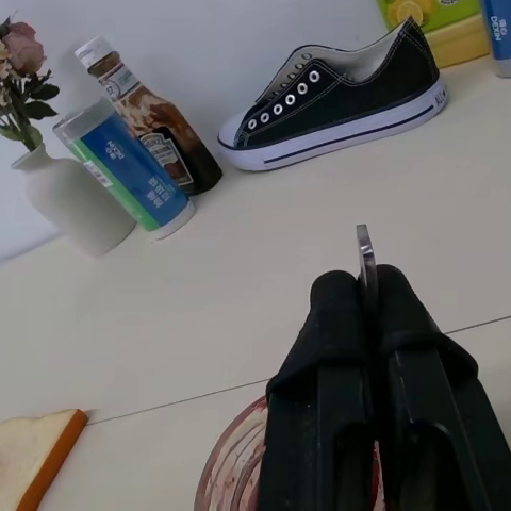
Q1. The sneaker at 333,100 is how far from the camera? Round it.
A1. Its depth is about 16 inches.

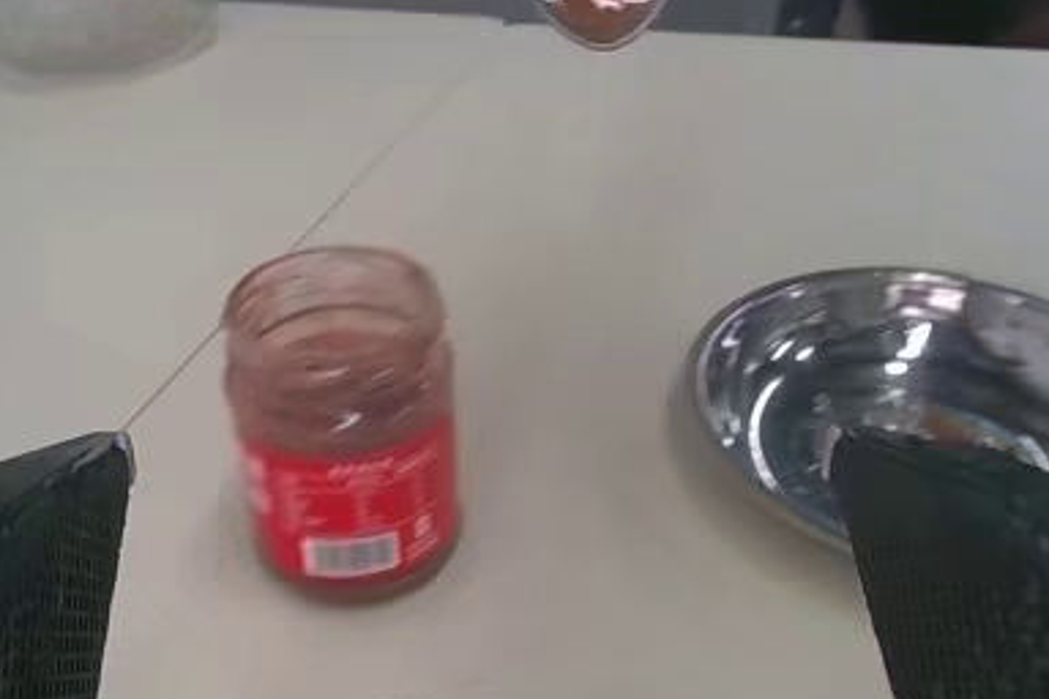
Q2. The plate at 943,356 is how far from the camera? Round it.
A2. Its depth is about 13 inches.

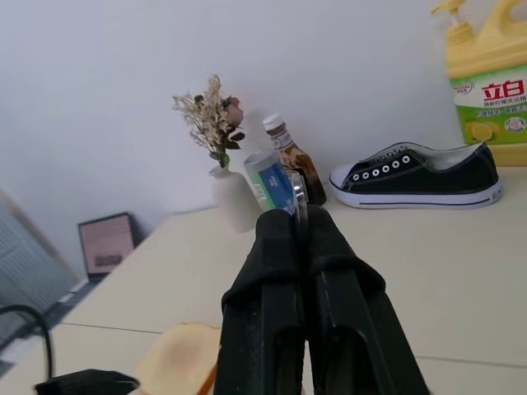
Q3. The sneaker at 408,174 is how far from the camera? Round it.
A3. Its depth is about 19 inches.

